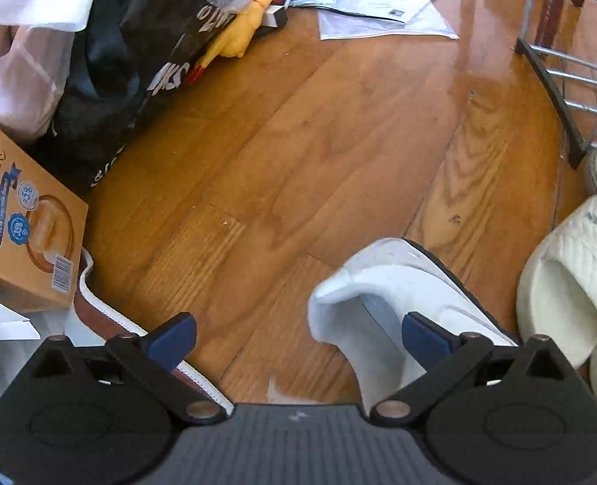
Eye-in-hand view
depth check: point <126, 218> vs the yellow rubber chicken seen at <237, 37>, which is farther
the yellow rubber chicken seen at <237, 37>
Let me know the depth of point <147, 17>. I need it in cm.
around 22.7 cm
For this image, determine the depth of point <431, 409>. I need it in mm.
around 64 mm
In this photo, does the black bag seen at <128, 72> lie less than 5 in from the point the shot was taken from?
no
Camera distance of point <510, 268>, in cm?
around 25.3 cm
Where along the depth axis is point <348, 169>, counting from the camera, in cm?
around 32.5 cm
